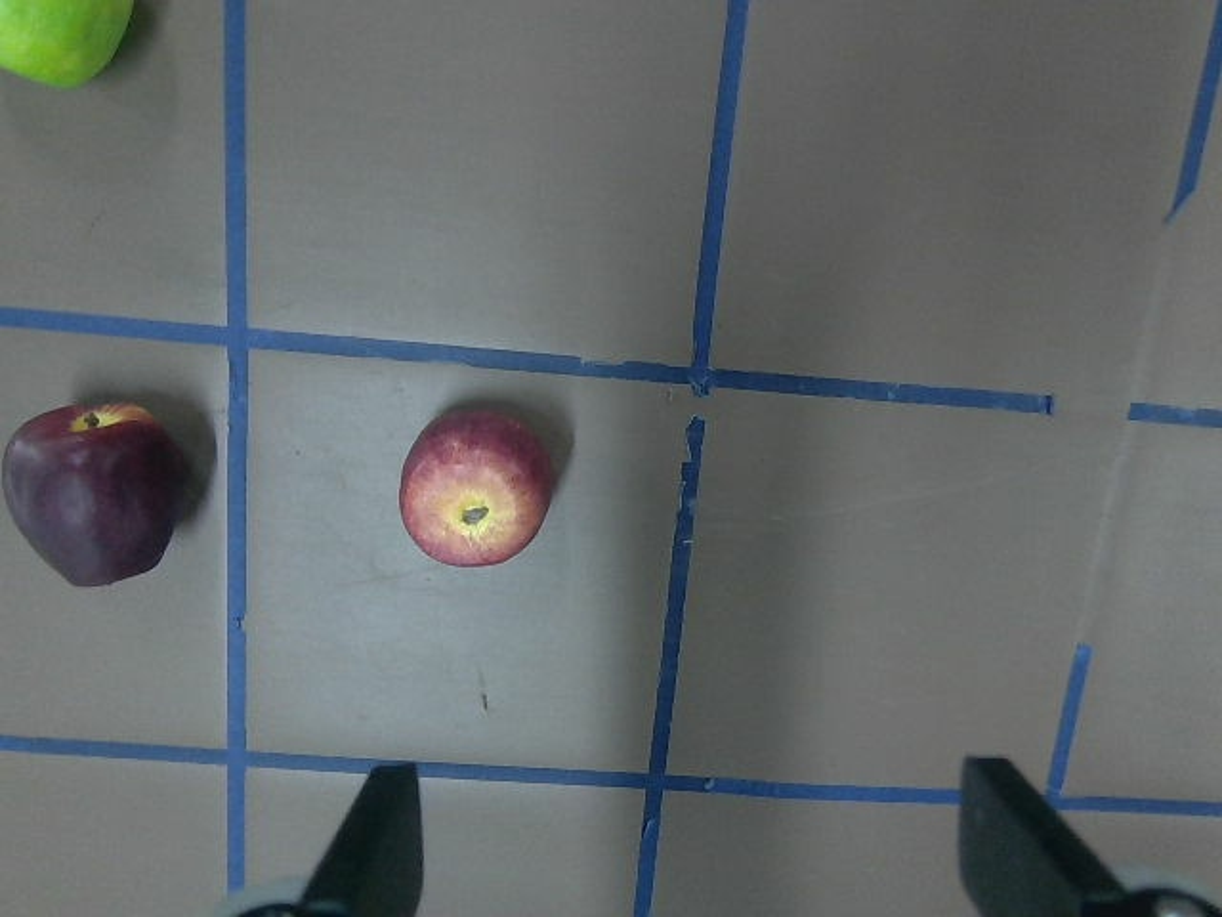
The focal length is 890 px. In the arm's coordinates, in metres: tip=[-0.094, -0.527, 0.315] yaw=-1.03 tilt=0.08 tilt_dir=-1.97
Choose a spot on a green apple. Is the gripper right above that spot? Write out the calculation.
Green apple: at (58, 42)
Where the gripper would land: (613, 461)
Gap right in the image: about -0.232 m
Gap up in the image: about 0.198 m
Image right, in the arm's axes = (cos(yaw), sin(yaw)) = (cos(-1.03), sin(-1.03)) = (0.515, -0.857)
Image up, in the arm's axes = (-sin(yaw), cos(yaw)) = (0.857, 0.515)
Move = gap right * image right + gap up * image up = -0.232 * (0.515, -0.857) + 0.198 * (0.857, 0.515) = (0.050, 0.301) m
New position = tip + move = (-0.094, -0.527) + (0.050, 0.301) = (-0.044, -0.226) m
Distance to move = sqrt(0.050^2 + 0.301^2) = 0.305 m
Lined up (within 0.02 m)? 0.305 >= 0.02, so no
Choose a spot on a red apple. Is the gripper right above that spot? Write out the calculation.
Red apple: at (96, 476)
Where the gripper would land: (613, 461)
Gap right in the image: about -0.239 m
Gap up in the image: about 0.012 m
Image right, in the arm's axes = (cos(yaw), sin(yaw)) = (cos(-1.03), sin(-1.03)) = (0.515, -0.857)
Image up, in the arm's axes = (-sin(yaw), cos(yaw)) = (0.857, 0.515)
Move = gap right * image right + gap up * image up = -0.239 * (0.515, -0.857) + 0.012 * (0.857, 0.515) = (-0.113, 0.211) m
New position = tip + move = (-0.094, -0.527) + (-0.113, 0.211) = (-0.207, -0.316) m
Distance to move = sqrt((-0.113)^2 + 0.211^2) = 0.239 m
Lined up (within 0.02 m)? 0.239 >= 0.02, so no
